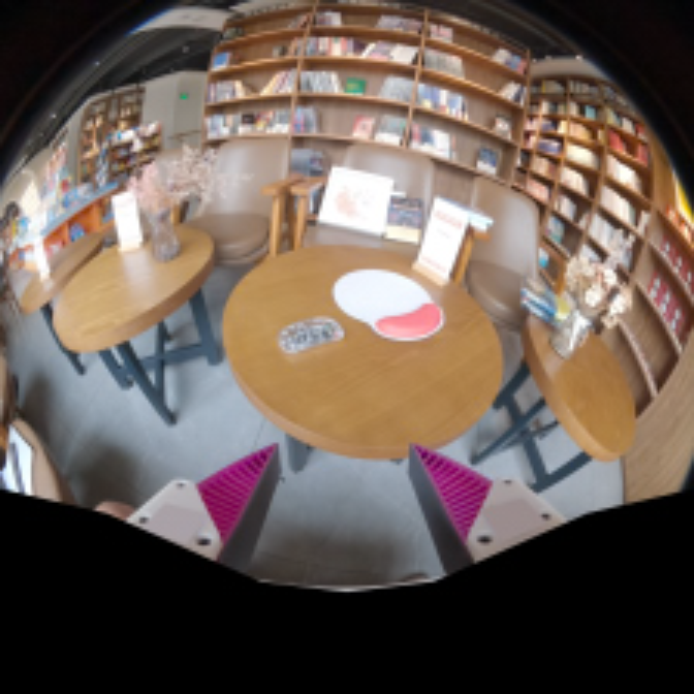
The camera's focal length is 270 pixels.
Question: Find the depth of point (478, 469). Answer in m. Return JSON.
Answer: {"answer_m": 0.875}

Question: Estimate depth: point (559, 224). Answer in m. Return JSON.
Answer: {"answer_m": 2.205}

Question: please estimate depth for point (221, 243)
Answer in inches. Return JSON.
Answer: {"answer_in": 36.2}

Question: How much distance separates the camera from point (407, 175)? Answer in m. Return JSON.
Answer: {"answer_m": 1.078}

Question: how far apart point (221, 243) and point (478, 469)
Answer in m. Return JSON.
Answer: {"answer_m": 1.325}

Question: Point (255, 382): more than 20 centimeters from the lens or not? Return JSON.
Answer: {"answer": true}

